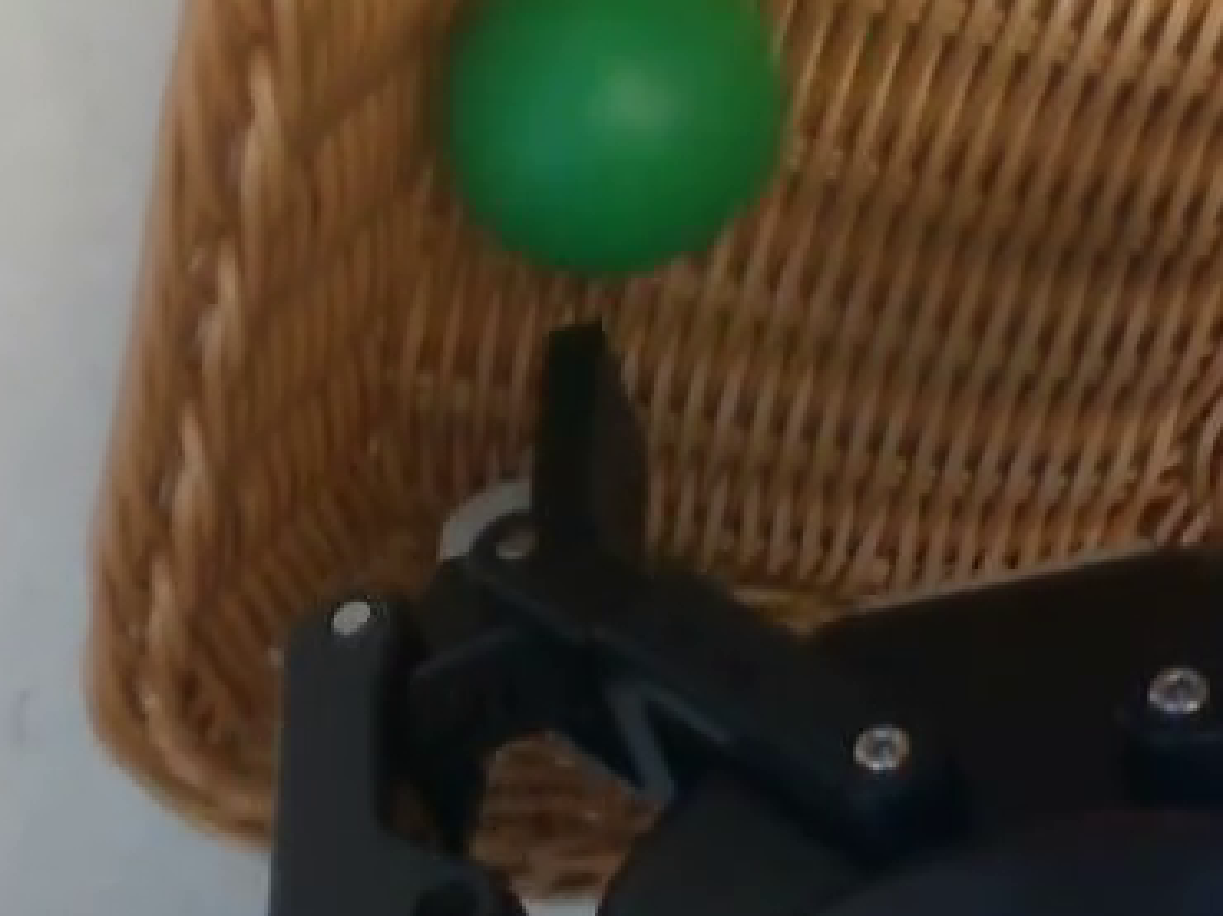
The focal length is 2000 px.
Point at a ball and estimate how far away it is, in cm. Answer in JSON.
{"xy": [613, 90], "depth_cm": 24.9}
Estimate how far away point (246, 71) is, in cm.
22.7
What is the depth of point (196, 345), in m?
0.247
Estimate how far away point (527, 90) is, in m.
0.251
